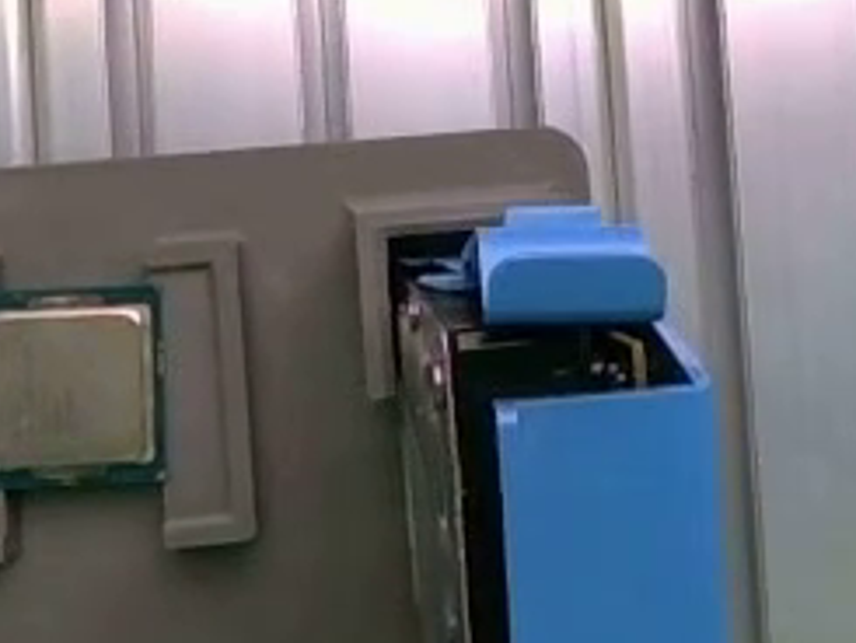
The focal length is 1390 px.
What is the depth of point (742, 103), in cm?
29.3
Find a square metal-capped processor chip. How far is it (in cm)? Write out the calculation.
Location: (64, 358)
Opposite edges: (62, 292), (68, 488)
Span in pixels = sqrt((68 - 62)^2 + (488 - 292)^2) = 196 px
Real span: about 3.7 cm
Depth = focal length * real span / span in pixels = 1390 * 3.7 / 196 = 26.2 cm
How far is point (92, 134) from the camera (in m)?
0.28
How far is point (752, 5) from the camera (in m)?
0.29
